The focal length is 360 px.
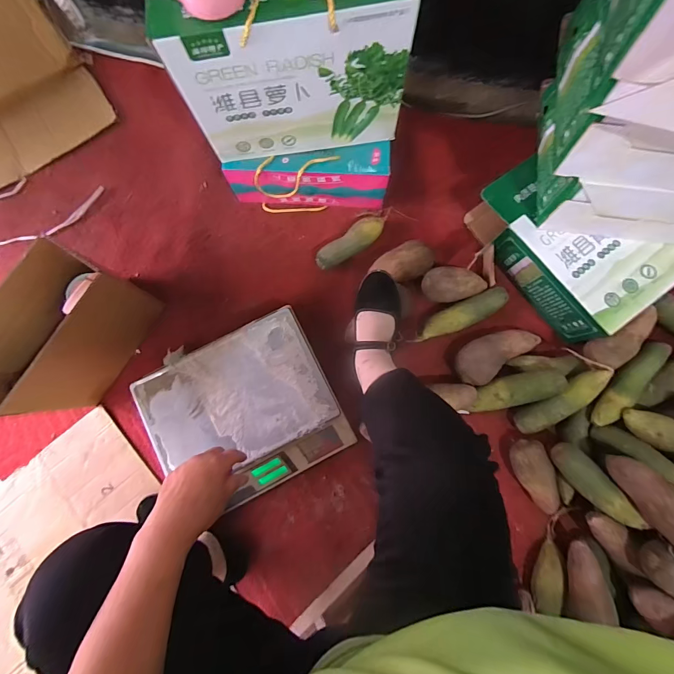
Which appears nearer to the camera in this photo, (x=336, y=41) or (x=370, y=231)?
(x=336, y=41)

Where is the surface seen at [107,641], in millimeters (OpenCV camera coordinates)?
(-190, 250, 312)

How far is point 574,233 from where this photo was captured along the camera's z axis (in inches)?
27.07

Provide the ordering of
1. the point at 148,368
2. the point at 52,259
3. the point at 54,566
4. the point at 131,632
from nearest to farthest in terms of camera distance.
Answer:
the point at 131,632, the point at 54,566, the point at 52,259, the point at 148,368

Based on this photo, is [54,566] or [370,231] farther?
[370,231]

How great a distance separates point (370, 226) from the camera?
771 mm

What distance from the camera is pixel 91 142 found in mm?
881

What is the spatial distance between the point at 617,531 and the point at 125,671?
773mm

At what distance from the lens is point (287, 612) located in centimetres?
74.8

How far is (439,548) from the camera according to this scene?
0.360m

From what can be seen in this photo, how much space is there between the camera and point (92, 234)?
833mm

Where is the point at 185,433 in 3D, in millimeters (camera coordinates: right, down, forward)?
(-282, 176, 678)

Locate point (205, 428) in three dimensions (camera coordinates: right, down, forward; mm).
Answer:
(-247, 168, 684)

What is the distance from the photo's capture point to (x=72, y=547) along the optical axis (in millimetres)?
382

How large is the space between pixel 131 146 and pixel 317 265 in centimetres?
58.7

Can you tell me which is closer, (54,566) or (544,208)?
(54,566)

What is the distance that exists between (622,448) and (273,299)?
75.8cm

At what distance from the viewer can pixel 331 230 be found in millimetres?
820

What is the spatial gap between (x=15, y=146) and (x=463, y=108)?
1.099 metres

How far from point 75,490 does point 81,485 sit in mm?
17

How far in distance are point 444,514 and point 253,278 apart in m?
0.637

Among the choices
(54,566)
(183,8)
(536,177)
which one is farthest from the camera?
(536,177)

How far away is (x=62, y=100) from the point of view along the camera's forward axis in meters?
0.839
